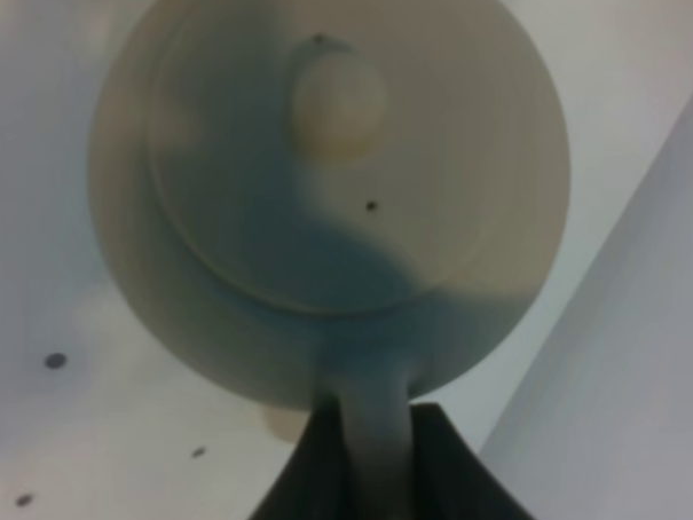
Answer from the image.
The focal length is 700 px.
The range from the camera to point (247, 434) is 353 mm.
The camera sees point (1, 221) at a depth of 208 mm.
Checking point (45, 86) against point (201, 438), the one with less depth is point (45, 86).
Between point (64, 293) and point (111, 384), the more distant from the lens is point (111, 384).
